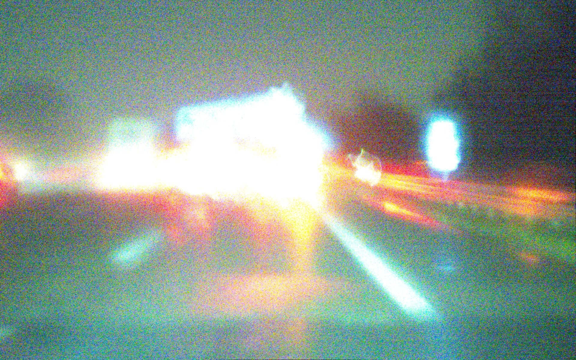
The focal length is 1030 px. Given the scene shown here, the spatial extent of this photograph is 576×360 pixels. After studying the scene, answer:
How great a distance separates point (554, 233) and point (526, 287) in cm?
640

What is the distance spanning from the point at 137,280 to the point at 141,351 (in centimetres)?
474

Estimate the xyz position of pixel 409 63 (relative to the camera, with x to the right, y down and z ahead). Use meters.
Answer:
(4.69, -4.24, 38.96)

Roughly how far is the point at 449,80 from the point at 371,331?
30.5 meters

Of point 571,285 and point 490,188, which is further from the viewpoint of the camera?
point 490,188

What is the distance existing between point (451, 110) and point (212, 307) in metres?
29.4

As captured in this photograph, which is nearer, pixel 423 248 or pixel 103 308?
pixel 103 308

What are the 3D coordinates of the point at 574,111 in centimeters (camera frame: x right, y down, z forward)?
(825, -185, 2937)

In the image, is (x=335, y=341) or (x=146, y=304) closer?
(x=335, y=341)

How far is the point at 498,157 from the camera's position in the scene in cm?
3870

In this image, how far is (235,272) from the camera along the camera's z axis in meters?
14.3

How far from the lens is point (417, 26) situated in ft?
128

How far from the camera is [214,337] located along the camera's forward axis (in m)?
9.20

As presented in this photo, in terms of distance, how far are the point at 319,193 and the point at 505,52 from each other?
9.73 meters

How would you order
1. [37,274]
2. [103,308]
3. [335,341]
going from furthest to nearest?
[37,274]
[103,308]
[335,341]

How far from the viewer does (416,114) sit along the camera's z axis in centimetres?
3913

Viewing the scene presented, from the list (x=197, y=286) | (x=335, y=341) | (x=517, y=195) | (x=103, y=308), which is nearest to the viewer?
(x=335, y=341)

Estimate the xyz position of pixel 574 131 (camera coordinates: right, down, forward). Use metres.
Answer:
(8.26, -1.27, 29.49)

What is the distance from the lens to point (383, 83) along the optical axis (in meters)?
39.2

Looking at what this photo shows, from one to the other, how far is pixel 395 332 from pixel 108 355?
105 inches

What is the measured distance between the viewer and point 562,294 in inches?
465

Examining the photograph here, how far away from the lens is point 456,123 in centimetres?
3896

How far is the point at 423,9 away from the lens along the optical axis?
127 ft
